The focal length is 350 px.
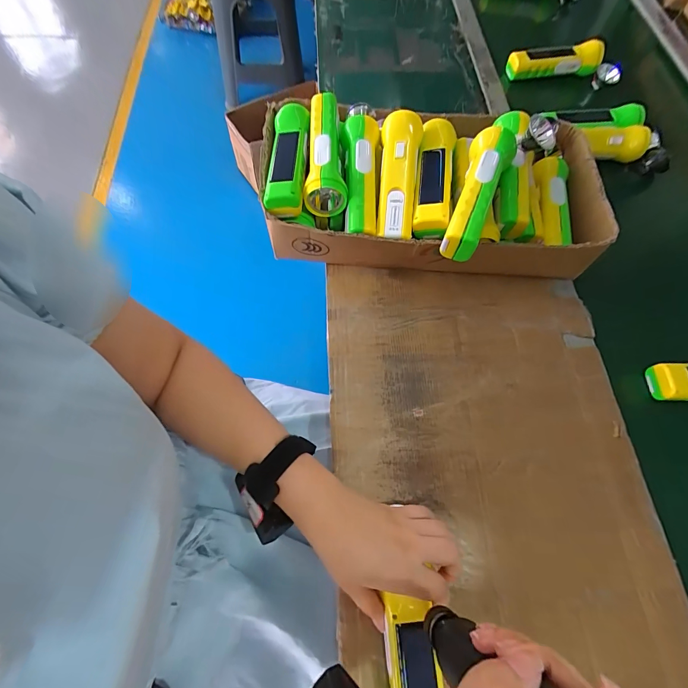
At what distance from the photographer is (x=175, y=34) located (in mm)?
1712

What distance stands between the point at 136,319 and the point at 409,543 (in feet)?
1.002

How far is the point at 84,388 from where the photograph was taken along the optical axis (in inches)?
7.49

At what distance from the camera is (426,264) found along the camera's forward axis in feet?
1.482

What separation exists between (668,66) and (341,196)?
3.131ft

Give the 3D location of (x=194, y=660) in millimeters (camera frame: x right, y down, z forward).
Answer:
(-148, 313, 343)

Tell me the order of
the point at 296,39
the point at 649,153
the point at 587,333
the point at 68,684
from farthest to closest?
1. the point at 296,39
2. the point at 649,153
3. the point at 587,333
4. the point at 68,684

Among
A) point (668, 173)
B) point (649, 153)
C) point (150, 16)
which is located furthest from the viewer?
point (150, 16)

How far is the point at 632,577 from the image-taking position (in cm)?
33.9

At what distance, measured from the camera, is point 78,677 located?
0.502 ft

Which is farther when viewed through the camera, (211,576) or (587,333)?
(587,333)

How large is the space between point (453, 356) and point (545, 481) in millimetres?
165

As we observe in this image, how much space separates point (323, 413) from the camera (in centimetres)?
45.4

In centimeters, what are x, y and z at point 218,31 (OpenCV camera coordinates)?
(-48.9, -122.3, 135.6)

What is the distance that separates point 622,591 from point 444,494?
0.187 m

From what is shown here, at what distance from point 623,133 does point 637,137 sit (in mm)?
23

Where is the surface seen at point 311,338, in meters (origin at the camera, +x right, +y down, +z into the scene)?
(-0.177, -0.030, 1.863)

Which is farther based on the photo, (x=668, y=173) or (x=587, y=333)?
(x=668, y=173)

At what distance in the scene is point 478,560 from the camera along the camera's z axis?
1.139 ft

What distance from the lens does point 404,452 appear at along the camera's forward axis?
1.237ft

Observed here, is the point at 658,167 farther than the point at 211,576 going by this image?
Yes

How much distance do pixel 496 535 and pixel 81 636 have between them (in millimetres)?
348

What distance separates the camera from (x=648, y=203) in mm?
835
